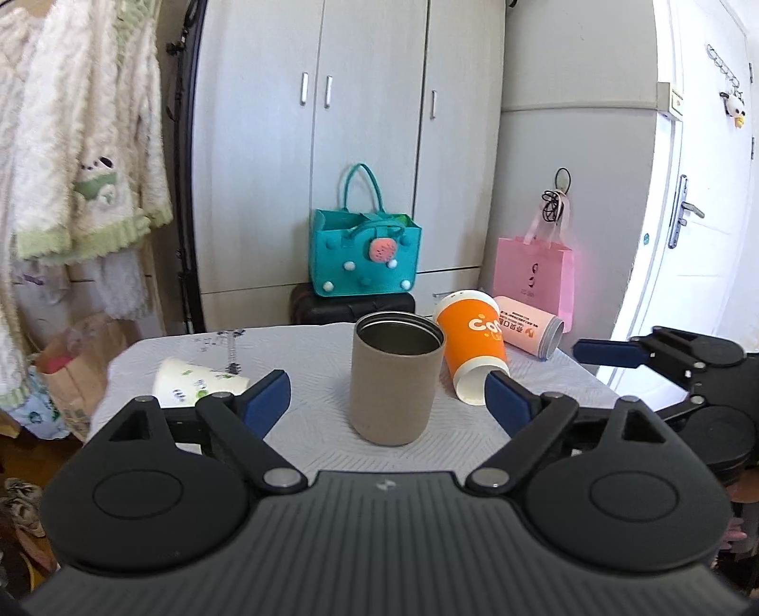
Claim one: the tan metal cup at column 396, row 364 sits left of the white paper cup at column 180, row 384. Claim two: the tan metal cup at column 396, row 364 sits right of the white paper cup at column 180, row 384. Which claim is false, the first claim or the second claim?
the first claim

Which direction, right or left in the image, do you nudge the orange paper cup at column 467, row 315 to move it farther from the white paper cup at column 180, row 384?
right

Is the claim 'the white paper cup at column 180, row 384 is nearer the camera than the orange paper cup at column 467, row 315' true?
yes

